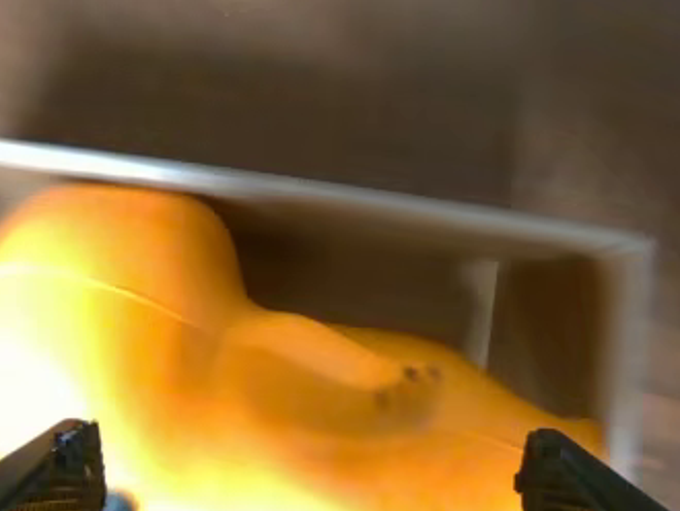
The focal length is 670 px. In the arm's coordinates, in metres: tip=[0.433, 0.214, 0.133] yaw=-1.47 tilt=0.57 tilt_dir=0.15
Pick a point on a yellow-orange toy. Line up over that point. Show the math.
Yellow-orange toy: at (316, 439)
Where the gripper would land: (312, 439)
Offset right in the picture ≈ 0.001 m
Offset up in the picture ≈ 0.000 m
Picture right, in the arm's axes = (cos(yaw), sin(yaw)) = (cos(-1.47), sin(-1.47)) = (0.101, -0.995)
Picture up, in the arm's axes = (-sin(yaw), cos(yaw)) = (0.995, 0.101)
Move = offset right × picture right + offset up × picture up = 0.001 × (0.101, -0.995) + 0.000 × (0.995, 0.101) = (0.000, -0.001) m
New position = tip + move = (0.433, 0.214) + (0.000, -0.001) = (0.433, 0.213) m
Distance to move = √(0.000² + (-0.001)²) = 0.001 m
Lined up to begin with (within 0.02 m)? 0.001 < 0.02, so yes
